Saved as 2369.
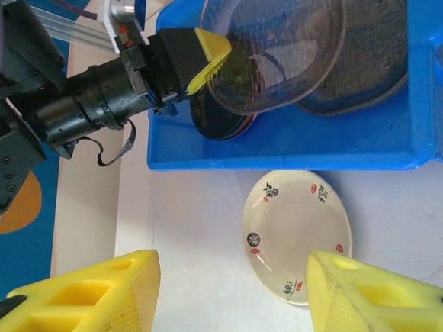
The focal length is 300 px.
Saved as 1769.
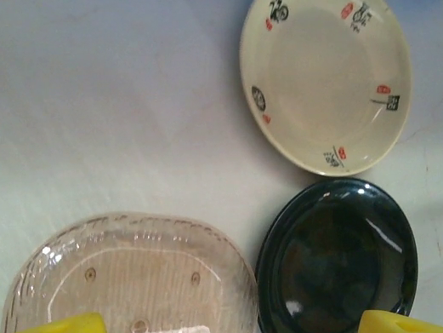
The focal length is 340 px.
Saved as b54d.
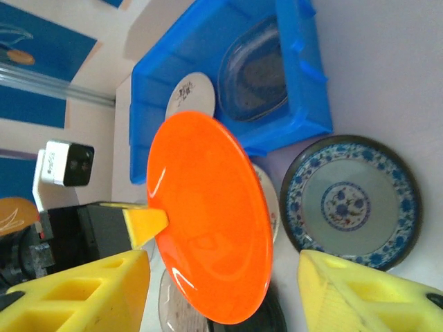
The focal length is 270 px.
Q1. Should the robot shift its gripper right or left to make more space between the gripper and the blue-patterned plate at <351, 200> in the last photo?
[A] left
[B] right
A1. A

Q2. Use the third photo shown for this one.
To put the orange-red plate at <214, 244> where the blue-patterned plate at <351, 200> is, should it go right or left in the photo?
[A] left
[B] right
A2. B

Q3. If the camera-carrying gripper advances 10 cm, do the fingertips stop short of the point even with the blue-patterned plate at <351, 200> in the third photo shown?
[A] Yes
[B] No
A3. A

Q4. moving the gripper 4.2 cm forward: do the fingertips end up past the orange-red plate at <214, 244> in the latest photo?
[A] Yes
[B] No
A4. B

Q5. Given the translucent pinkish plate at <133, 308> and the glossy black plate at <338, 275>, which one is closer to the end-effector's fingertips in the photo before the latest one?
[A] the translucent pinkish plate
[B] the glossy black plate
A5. A

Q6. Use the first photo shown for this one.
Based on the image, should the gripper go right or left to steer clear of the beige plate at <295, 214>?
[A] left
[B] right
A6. A

